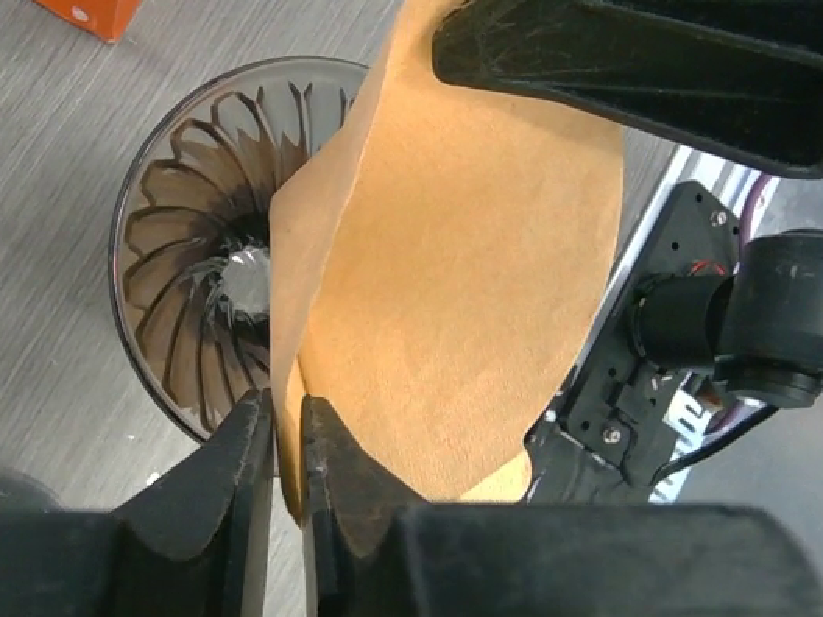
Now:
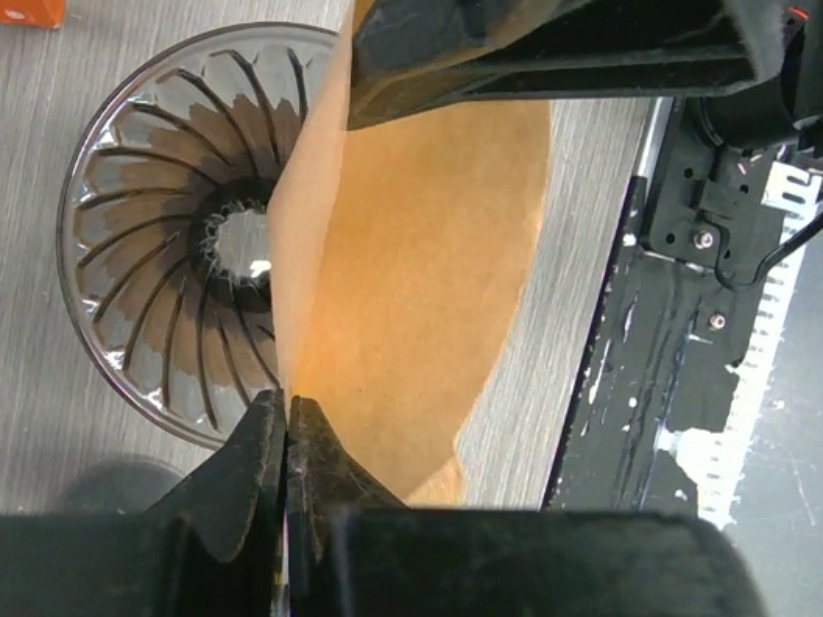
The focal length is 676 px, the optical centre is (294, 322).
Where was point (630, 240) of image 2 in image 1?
[551, 416]
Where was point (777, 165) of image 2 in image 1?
[680, 392]
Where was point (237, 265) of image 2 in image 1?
[238, 300]
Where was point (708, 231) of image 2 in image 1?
[618, 429]
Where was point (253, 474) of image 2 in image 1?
on the gripper
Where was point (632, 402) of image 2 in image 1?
hidden
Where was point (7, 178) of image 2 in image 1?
[6, 155]
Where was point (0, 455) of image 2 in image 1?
out of view
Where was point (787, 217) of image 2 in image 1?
[680, 440]
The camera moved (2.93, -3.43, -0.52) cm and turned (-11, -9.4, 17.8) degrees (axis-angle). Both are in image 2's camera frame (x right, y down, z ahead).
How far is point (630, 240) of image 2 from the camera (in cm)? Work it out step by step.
Same point in image 1: (551, 416)
Lens distortion: small
With the camera's turn undone = (551, 416) rotated by (11, 9.4, -17.8) degrees = (685, 181)
Disparity in y = 181 - 240 = -59 px
Pixels from centre = 181 - 322 = -141 px
Depth = (focal length · move down - pixels from centre · move ahead) / disparity = (676 · (-3.43) - (-141) · (-0.52)) / (-59) = (-2318.68 - 73.32) / (-59) = -2392 / (-59) = 40.5 cm
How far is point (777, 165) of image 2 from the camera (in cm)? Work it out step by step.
Same point in image 1: (680, 392)
Lens distortion: small
With the camera's turn undone = (680, 392) rotated by (11, 9.4, -17.8) degrees = (833, 107)
Disparity in y = 107 - 165 = -58 px
Pixels from centre = 107 - 322 = -215 px
Depth = (focal length · move down - pixels from centre · move ahead) / disparity = (676 · (-3.43) - (-215) · (-0.52)) / (-58) = (-2318.68 - 111.8) / (-58) = -2430.48 / (-58) = 41.9 cm
